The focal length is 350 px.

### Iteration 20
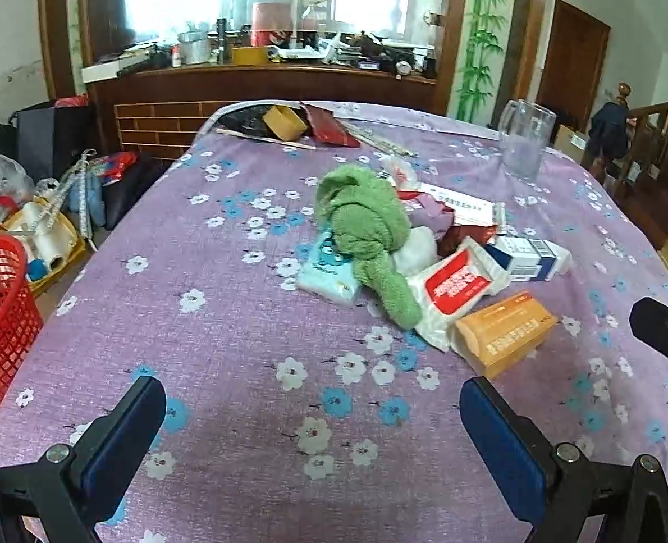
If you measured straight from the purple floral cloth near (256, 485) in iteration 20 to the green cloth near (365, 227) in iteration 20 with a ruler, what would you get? 0.199 m

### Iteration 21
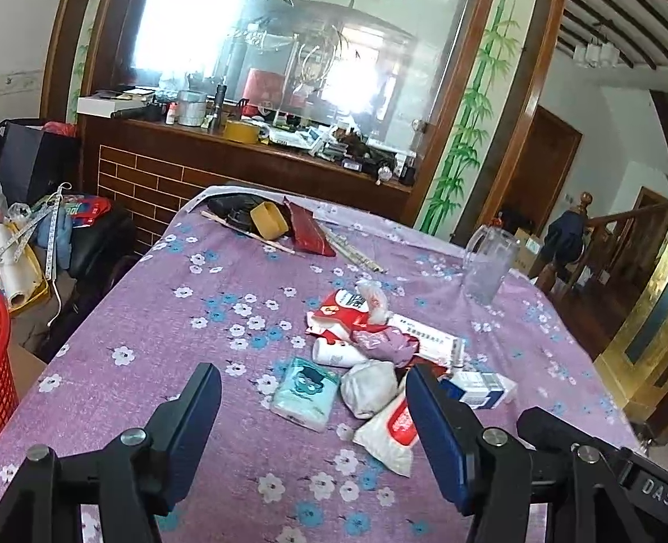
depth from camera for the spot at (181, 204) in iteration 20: 0.388 m

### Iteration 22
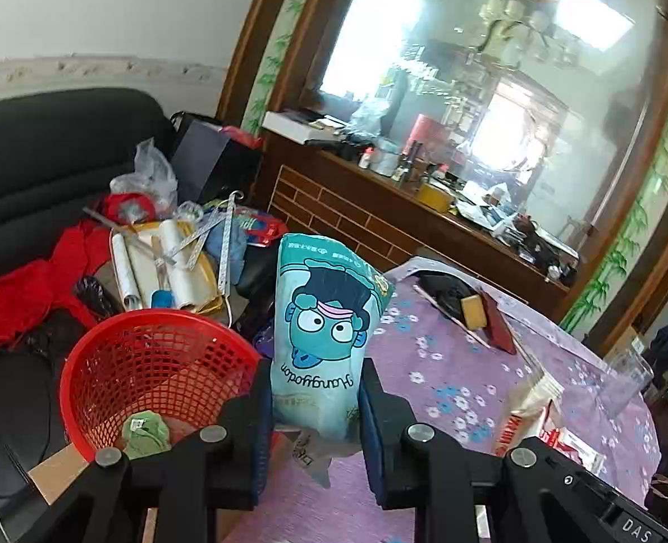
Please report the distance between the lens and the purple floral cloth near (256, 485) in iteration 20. 0.170 m

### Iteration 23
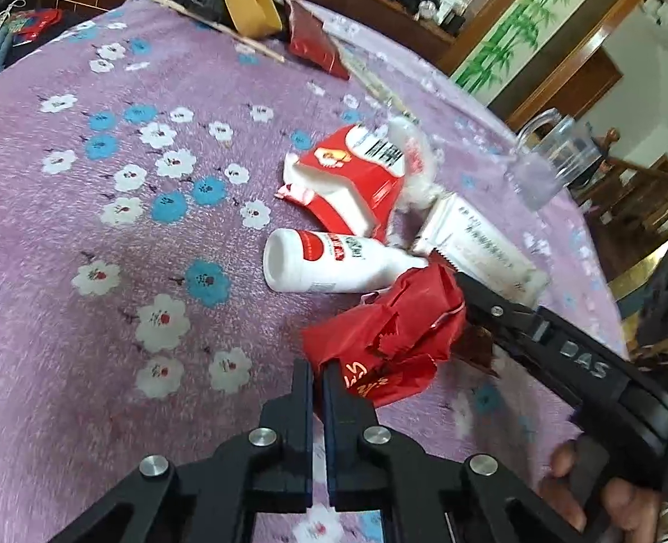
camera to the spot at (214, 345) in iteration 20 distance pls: 0.248 m
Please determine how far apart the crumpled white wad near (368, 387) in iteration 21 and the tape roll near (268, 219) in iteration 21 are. 0.364 m

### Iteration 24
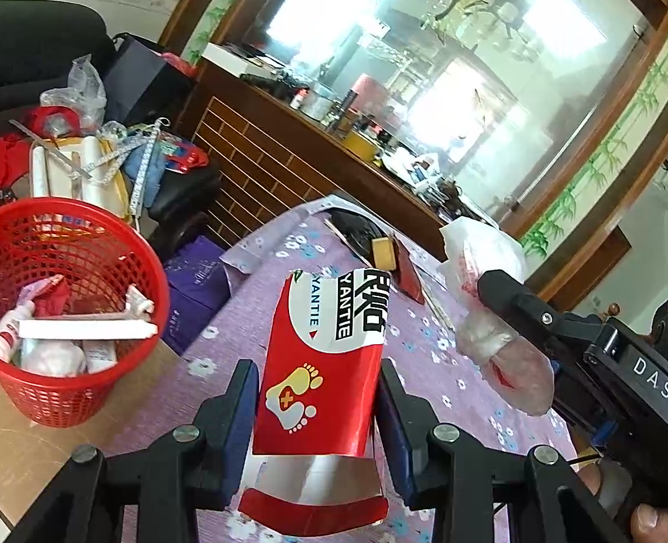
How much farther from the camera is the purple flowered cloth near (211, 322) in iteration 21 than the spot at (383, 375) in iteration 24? 0.278 m
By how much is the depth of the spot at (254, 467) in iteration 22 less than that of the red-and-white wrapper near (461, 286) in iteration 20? 0.216 m
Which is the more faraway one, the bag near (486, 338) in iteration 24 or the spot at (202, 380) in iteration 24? the spot at (202, 380) in iteration 24
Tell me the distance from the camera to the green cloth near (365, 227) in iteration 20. 0.267 m
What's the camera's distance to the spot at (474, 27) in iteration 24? 0.890 m
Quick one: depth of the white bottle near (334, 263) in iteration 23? 0.161 m
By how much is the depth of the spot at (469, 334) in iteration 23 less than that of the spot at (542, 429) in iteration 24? 0.463 m
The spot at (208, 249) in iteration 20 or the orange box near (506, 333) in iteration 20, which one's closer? the orange box near (506, 333) in iteration 20
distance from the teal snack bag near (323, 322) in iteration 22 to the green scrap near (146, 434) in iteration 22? 0.366 m
